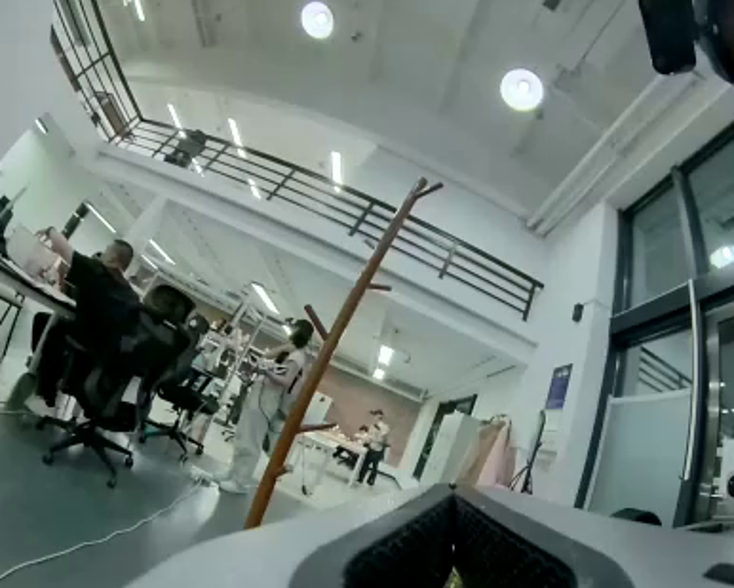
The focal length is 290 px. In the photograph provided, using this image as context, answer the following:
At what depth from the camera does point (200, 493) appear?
1.770 metres

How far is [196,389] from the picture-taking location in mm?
2814

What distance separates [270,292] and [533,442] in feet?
16.811

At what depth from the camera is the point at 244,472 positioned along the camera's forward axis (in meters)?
2.137

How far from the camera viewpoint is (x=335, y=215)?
4125 millimetres

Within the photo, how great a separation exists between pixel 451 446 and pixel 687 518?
2642mm

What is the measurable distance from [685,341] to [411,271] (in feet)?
9.508

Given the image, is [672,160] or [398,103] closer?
[672,160]

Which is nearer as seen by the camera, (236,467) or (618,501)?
(618,501)

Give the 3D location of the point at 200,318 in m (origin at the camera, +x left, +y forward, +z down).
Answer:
(1.596, 2.719, 0.191)

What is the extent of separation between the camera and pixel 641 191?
2.501 metres

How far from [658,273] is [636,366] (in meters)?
1.064

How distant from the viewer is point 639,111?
220.4 centimetres

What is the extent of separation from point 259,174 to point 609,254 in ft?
15.900

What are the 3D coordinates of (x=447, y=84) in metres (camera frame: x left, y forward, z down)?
(-0.995, 3.795, -3.155)

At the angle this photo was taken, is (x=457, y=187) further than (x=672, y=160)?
Yes

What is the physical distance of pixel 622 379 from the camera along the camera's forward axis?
1.854 metres

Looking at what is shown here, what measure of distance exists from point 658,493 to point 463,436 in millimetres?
2335

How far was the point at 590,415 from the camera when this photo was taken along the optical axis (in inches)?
70.48

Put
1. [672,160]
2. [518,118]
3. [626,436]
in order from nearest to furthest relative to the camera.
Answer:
[626,436]
[672,160]
[518,118]

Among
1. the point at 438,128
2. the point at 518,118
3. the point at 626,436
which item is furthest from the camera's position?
the point at 438,128

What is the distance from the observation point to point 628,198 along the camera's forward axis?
2700mm

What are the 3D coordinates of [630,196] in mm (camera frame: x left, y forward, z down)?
(-3214, 2660, -1433)
